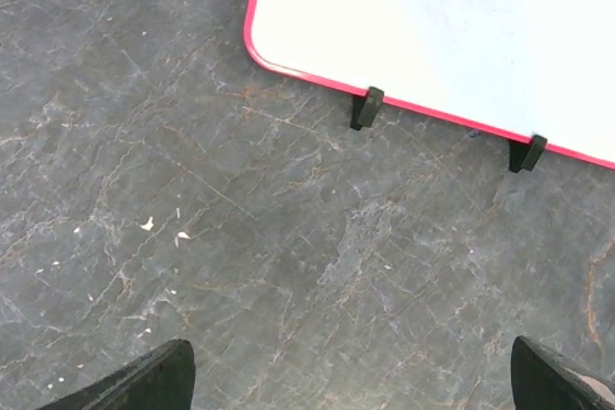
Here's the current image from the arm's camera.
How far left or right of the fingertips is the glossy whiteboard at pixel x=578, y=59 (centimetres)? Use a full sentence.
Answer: I need to move sideways to line up with the glossy whiteboard at pixel x=578, y=59, and the move is 19.2 centimetres to the right.
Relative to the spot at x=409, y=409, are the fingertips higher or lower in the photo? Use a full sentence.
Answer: The fingertips are higher in the photo.
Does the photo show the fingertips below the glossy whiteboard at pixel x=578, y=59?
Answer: Yes.
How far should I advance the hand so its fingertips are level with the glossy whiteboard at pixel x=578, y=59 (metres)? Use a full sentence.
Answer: The approach-axis offset between the TCP and the glossy whiteboard at pixel x=578, y=59 is 0.357 metres.
